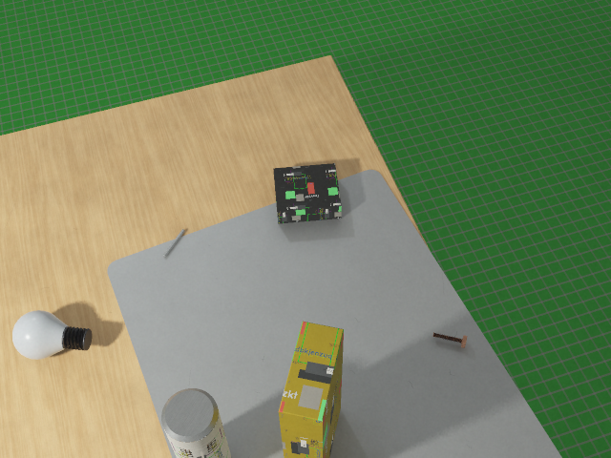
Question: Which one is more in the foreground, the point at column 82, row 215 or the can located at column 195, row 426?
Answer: can located at column 195, row 426

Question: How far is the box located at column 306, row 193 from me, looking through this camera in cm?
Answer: 102.4

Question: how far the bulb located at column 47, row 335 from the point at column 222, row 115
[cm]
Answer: 41.2

